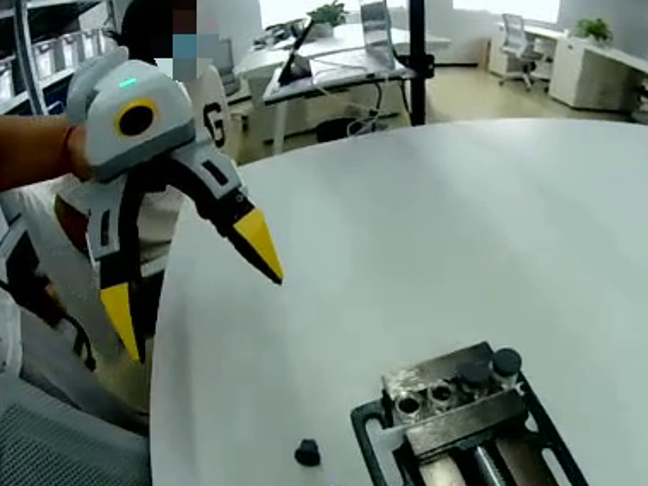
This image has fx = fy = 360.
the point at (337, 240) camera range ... 0.42 metres
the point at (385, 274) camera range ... 0.36 metres
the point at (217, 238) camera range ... 0.47 metres
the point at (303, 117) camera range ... 2.70 metres
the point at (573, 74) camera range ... 2.81 metres
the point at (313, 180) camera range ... 0.54 metres
